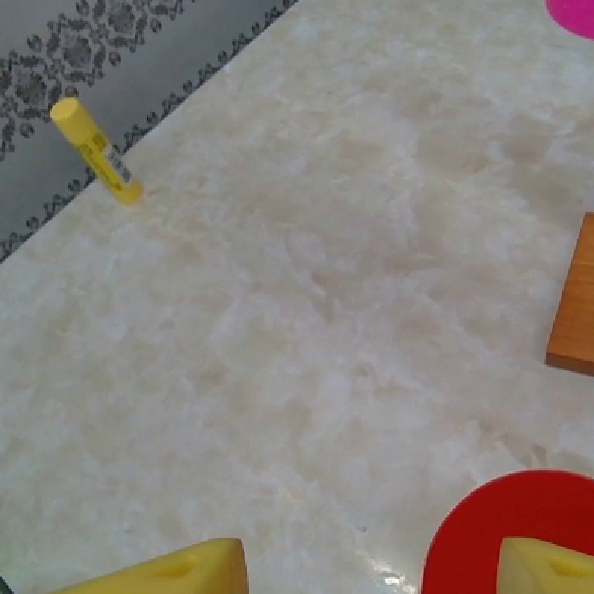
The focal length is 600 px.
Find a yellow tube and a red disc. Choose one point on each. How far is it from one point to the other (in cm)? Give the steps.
Yellow tube: at (96, 150), depth ≈ 51.2 cm
Red disc: at (467, 591), depth ≈ 19.3 cm
Difference in the image plane ≈ 36.4 cm
Depth difference = 51.2 − 19.3 = 31.9 cm
Distance = √(difference in the image plane² + depth difference²) = √(36.4² + 31.9²) = 48.4 cm
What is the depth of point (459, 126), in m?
0.53
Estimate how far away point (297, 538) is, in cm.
37.6
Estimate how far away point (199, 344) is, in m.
0.47
